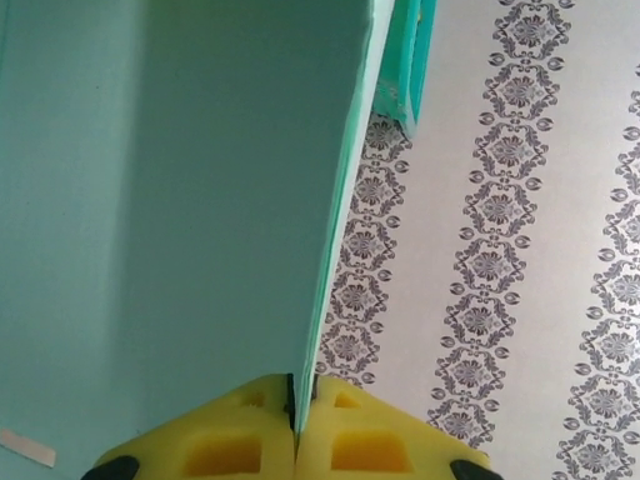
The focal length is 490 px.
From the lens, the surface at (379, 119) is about 52.7 centimeters away.
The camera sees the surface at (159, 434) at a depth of 7.0 centimeters.
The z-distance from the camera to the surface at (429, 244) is 53.2 centimeters.
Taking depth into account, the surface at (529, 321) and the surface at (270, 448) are 50.8 centimeters apart.
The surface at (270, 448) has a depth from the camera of 6.8 centimeters.
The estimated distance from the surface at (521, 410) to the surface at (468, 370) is 6.7 centimeters.
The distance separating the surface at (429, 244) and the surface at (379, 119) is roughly 14.4 centimeters.
